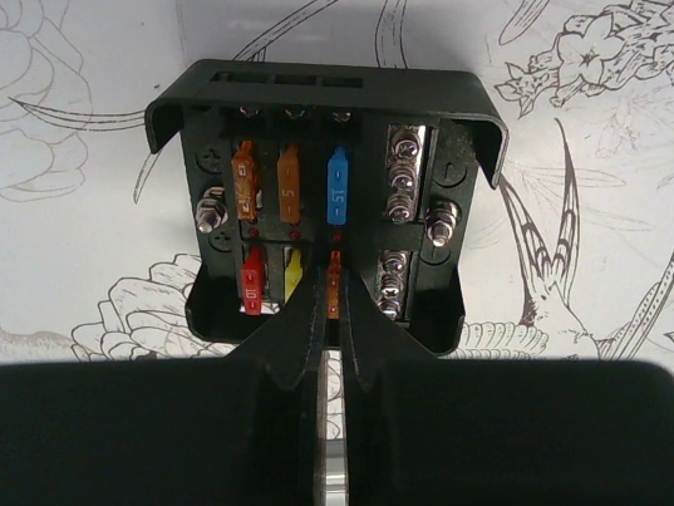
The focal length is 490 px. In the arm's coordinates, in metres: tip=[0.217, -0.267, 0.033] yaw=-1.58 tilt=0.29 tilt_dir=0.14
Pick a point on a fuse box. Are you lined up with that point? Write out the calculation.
Fuse box: at (333, 167)
Going straight down, the gripper lands at: (326, 223)
Gap right in the picture ≈ 0.005 m
Gap up in the picture ≈ 0.040 m
Picture right, in the arm's axes = (cos(yaw), sin(yaw)) = (cos(-1.58), sin(-1.58)) = (-0.009, -1.000)
Picture up, in the arm's axes = (-sin(yaw), cos(yaw)) = (1.000, -0.009)
Move = gap right × picture right + gap up × picture up = 0.005 × (-0.009, -1.000) + 0.040 × (1.000, -0.009) = (0.040, -0.005) m
Target = tip + move = (0.217, -0.267) + (0.040, -0.005) = (0.257, -0.272) m
Distance to move = √(0.040² + (-0.005)²) = 0.040 m
Lined up (within 0.02 m)? 0.040 ≥ 0.02, so no
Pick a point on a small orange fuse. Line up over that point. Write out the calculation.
Small orange fuse: at (244, 167)
Going straight down, the gripper lands at: (326, 223)
Gap right in the picture ≈ -0.019 m
Gap up in the picture ≈ 0.038 m
Picture right, in the arm's axes = (cos(yaw), sin(yaw)) = (cos(-1.58), sin(-1.58)) = (-0.009, -1.000)
Picture up, in the arm's axes = (-sin(yaw), cos(yaw)) = (1.000, -0.009)
Move = gap right × picture right + gap up × picture up = -0.019 × (-0.009, -1.000) + 0.038 × (1.000, -0.009) = (0.038, 0.019) m
Target = tip + move = (0.217, -0.267) + (0.038, 0.019) = (0.255, -0.248) m
Distance to move = √(0.038² + 0.019²) = 0.042 m
Already lined up (within 0.02 m)? 0.042 ≥ 0.02, so no
